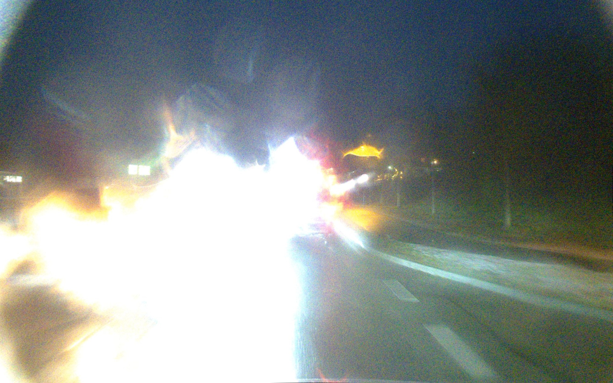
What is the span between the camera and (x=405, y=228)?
19.4m

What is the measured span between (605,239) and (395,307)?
40.0ft

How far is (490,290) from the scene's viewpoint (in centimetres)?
820

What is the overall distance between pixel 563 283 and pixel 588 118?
20.1 meters

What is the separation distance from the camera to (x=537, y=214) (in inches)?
868

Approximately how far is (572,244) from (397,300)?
1079cm

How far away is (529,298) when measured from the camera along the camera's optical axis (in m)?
7.47

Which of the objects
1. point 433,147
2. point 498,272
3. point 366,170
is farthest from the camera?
point 366,170

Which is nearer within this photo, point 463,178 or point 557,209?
point 557,209

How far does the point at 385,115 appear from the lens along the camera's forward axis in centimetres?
4235

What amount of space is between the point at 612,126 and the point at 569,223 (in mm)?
7055

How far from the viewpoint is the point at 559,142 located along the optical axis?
26656 millimetres

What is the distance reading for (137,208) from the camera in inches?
340

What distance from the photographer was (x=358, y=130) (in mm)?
44973

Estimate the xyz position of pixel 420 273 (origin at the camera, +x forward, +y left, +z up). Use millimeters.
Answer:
(9890, -2082, -1551)

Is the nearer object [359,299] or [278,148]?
[359,299]

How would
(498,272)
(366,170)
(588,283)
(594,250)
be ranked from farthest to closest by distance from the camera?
(366,170) → (594,250) → (498,272) → (588,283)

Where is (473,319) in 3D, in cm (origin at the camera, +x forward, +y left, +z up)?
(637, -201, -155)

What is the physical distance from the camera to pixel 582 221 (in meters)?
18.7

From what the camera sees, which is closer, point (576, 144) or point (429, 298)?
point (429, 298)

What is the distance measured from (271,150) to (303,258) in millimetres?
2684

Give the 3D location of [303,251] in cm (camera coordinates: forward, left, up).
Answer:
(1295, 21, -150)

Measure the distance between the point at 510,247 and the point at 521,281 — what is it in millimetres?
6133
